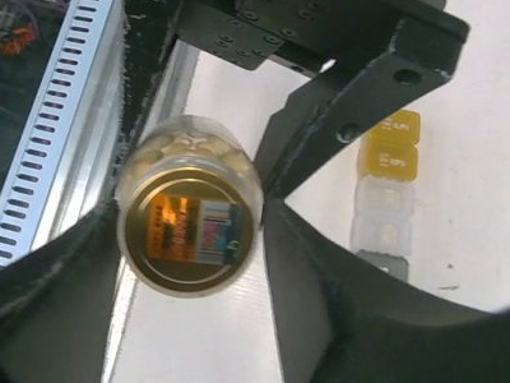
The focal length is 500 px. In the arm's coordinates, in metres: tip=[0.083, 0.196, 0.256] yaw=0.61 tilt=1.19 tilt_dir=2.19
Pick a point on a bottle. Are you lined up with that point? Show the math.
Bottle: pixel (189, 187)
Spot straight below the gripper: (193, 210)
Offset right in the image ≈ -0.001 m
Offset up in the image ≈ 0.003 m
Image right, in the arm's axes = (cos(yaw), sin(yaw)) = (cos(0.61), sin(0.61)) = (0.820, 0.573)
Image up, in the arm's axes = (-sin(yaw), cos(yaw)) = (-0.573, 0.820)
Move = offset right × image right + offset up × image up = -0.001 × (0.820, 0.573) + 0.003 × (-0.573, 0.820) = (-0.003, 0.002) m
Goal = tip + move = (0.083, 0.196) + (-0.003, 0.002) = (0.080, 0.198) m
Length of the move = √((-0.003)² + 0.002²) = 0.004 m
Lined up (within 0.02 m)? 0.004 < 0.02, so yes
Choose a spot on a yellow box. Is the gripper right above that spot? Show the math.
Yellow box: pixel (384, 160)
Spot straight below the gripper: (193, 210)
Offset right in the image ≈ 0.141 m
Offset up in the image ≈ 0.081 m
Image right, in the arm's axes = (cos(yaw), sin(yaw)) = (cos(0.61), sin(0.61)) = (0.820, 0.573)
Image up, in the arm's axes = (-sin(yaw), cos(yaw)) = (-0.573, 0.820)
Move = offset right × image right + offset up × image up = 0.141 × (0.820, 0.573) + 0.081 × (-0.573, 0.820) = (0.069, 0.147) m
Goal = tip + move = (0.083, 0.196) + (0.069, 0.147) = (0.152, 0.343) m
Length of the move = √(0.069² + 0.147²) = 0.162 m
Lined up (within 0.02 m)? 0.162 ≥ 0.02, so no
